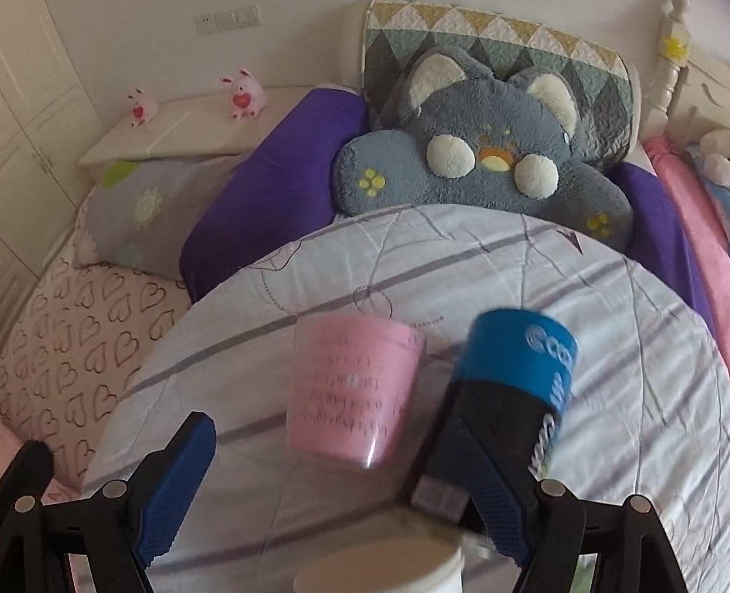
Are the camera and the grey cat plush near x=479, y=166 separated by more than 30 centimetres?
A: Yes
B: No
A

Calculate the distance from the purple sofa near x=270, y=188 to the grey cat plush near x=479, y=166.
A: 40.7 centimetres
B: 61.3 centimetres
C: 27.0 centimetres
A

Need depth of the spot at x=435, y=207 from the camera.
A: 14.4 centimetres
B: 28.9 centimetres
B

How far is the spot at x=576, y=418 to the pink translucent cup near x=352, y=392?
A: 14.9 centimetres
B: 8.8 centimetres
A

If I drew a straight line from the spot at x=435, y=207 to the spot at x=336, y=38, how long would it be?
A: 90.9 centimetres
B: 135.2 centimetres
A

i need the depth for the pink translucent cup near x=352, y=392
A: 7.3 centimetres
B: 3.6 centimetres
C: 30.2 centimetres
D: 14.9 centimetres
D

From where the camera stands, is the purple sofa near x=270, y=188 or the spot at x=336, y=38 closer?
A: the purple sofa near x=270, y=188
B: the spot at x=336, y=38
A

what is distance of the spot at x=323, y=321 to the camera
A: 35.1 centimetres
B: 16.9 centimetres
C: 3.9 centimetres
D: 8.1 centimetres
B

